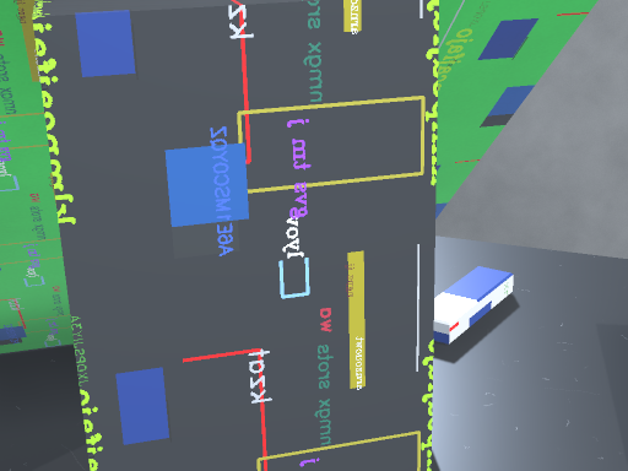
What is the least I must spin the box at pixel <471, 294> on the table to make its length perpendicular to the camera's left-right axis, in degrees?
36
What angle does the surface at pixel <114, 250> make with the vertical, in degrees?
0
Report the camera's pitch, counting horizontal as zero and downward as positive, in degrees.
20
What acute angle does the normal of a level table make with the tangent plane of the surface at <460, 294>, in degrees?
90
